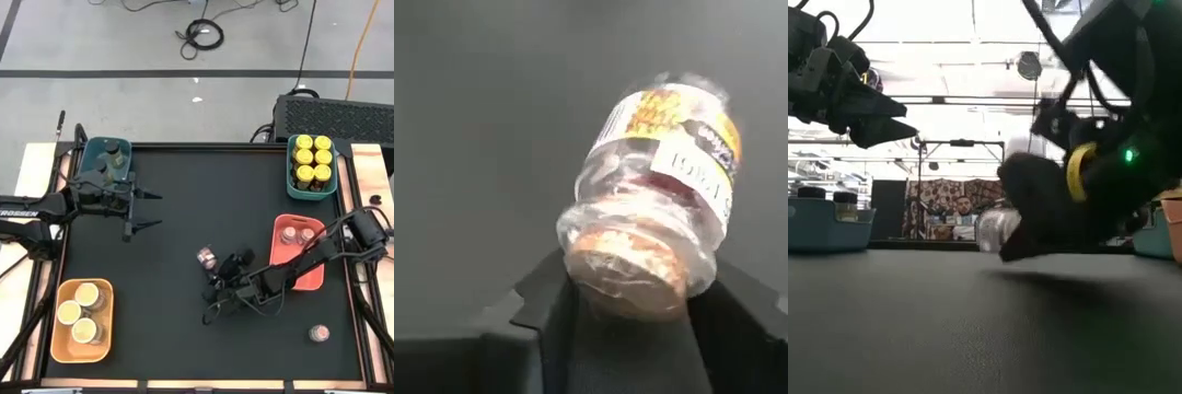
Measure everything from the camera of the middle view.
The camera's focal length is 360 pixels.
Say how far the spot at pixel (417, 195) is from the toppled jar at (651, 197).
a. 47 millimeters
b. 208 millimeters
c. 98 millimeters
c.
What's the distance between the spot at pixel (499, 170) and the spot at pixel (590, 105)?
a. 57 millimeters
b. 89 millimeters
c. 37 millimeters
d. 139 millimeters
a.
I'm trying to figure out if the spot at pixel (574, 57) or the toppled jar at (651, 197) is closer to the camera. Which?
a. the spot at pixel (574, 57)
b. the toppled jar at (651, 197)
b.
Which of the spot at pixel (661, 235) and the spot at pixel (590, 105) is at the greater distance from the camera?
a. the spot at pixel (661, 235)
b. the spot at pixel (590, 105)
b.
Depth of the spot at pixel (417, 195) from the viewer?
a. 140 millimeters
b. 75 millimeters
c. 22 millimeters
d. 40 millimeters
a.
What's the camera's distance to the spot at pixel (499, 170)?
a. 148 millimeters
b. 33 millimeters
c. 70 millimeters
a.
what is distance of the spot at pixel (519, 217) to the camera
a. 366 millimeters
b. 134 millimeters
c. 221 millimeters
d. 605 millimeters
b.
